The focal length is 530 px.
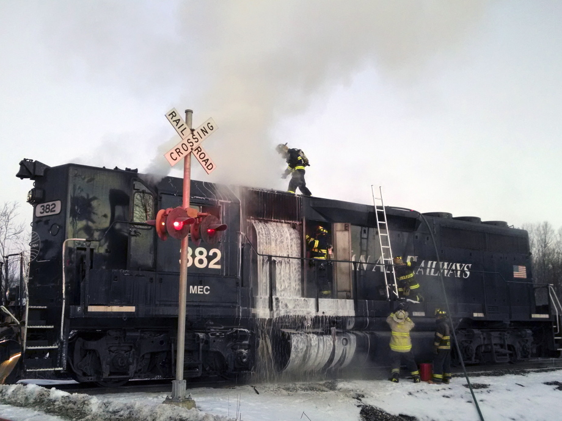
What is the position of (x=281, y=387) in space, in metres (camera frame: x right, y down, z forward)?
(0.00, 3.00, 8.91)

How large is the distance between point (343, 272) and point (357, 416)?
143 inches

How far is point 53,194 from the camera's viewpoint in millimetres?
8321

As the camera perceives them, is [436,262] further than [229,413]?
Yes

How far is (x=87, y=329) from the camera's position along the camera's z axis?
7.65m

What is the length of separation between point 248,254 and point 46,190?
138 inches

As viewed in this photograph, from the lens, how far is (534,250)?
51.4 m

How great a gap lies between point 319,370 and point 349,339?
0.80 metres

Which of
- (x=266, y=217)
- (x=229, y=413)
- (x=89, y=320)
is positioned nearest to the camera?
(x=229, y=413)

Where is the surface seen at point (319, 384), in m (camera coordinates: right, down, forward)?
(0.69, 3.11, 9.43)

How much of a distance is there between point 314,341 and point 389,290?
256 cm

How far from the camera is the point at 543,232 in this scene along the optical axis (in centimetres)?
5479

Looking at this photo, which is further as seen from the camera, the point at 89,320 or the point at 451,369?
the point at 451,369

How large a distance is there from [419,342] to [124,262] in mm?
6315

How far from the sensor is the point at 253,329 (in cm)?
908

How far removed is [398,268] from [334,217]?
1892mm

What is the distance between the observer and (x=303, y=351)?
9.26m

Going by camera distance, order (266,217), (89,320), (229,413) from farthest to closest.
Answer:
(266,217) > (89,320) > (229,413)

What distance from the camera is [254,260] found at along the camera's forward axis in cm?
954

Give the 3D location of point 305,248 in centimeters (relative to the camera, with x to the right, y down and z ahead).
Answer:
(48, 76, 1043)

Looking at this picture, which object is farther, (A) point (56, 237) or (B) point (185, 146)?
(A) point (56, 237)

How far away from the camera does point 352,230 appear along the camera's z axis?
37.2 ft

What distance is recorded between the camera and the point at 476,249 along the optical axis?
44.7 ft
